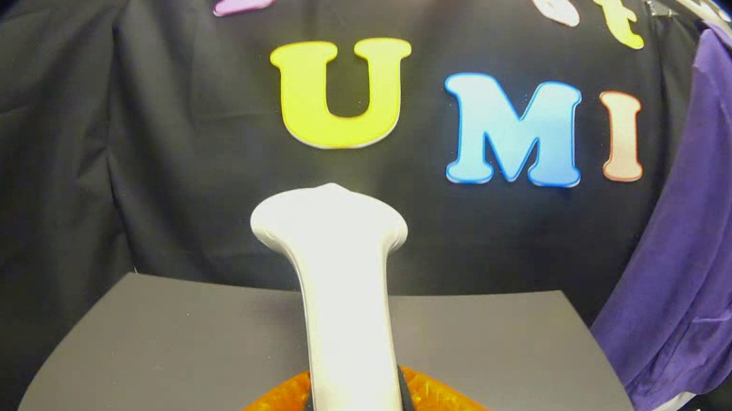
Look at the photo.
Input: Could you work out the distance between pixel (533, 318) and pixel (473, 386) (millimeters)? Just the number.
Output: 111
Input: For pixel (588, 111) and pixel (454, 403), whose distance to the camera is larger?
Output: pixel (588, 111)
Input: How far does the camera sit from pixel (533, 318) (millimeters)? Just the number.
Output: 253
